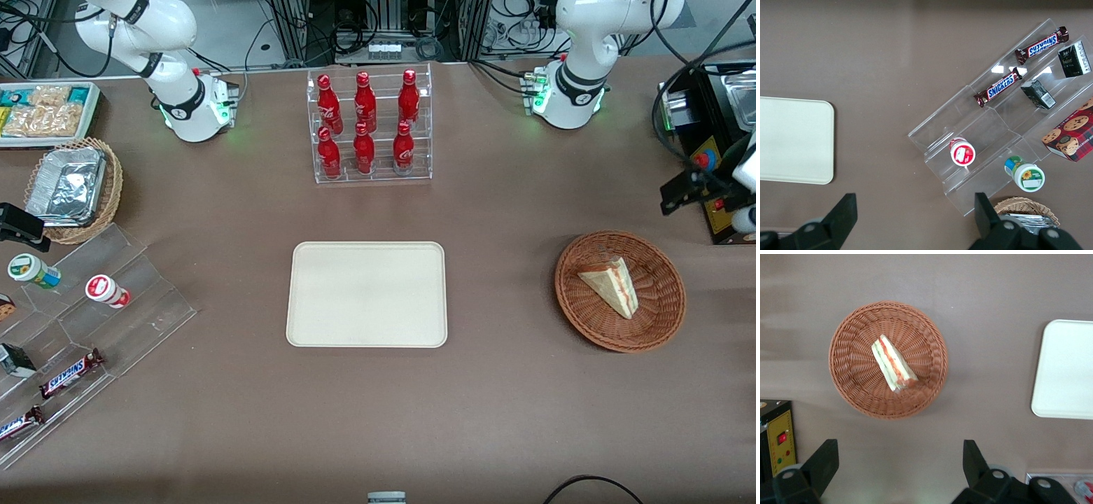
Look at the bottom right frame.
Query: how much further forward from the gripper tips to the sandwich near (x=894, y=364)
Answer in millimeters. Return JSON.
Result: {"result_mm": 325}
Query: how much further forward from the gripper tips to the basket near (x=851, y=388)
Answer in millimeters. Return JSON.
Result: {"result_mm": 397}
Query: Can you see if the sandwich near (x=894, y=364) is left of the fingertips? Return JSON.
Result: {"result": true}
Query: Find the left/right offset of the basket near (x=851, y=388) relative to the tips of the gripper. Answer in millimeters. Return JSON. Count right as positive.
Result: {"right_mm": -163}
